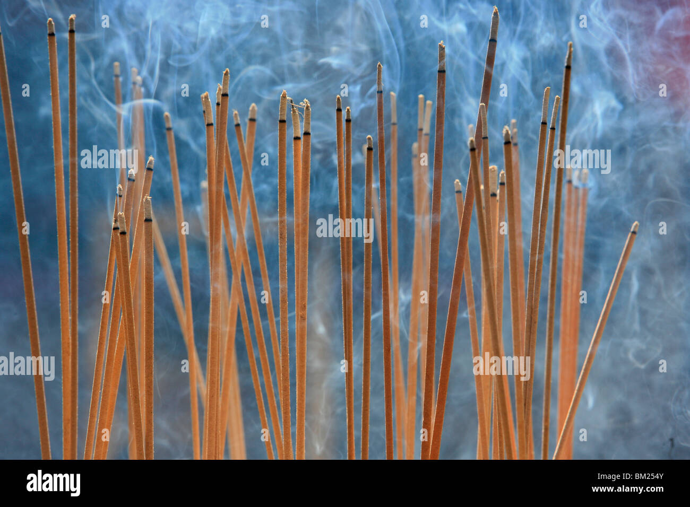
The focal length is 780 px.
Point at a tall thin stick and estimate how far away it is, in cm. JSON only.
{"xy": [71, 235], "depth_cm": 33.3}
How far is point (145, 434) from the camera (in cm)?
33.0
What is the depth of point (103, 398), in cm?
35.6
